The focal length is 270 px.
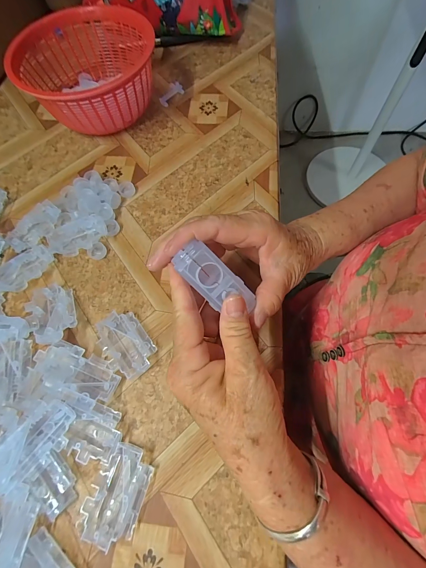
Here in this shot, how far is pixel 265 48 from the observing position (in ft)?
1.58

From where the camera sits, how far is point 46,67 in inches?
16.34

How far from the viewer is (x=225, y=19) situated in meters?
0.49

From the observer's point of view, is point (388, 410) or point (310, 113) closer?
point (388, 410)

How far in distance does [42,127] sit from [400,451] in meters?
0.58

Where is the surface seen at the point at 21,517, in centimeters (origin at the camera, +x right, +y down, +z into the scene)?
(-15.3, 18.6, 21.8)

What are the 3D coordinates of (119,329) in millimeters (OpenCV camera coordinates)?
(-95, 47, 278)

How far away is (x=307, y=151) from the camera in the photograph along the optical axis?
1558mm

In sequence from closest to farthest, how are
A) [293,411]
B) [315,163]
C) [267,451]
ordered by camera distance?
1. [267,451]
2. [293,411]
3. [315,163]

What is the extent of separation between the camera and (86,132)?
0.40 m

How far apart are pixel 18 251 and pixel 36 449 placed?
21.9 centimetres

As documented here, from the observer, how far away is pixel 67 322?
0.28 metres

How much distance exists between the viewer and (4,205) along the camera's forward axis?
0.37 metres

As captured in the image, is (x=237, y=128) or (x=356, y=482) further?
(x=237, y=128)

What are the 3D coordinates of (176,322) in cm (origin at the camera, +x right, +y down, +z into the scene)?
(-2.5, 2.7, 19.1)

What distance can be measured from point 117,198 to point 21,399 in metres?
0.24

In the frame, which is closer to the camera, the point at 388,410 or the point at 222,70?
the point at 388,410

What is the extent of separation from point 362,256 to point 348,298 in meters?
0.04

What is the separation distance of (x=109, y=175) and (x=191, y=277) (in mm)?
266

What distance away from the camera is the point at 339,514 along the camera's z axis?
17.0 centimetres

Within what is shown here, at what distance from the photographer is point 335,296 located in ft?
0.95

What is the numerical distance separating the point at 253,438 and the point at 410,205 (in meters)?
0.29

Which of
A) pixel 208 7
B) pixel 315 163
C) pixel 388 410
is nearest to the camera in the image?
pixel 388 410
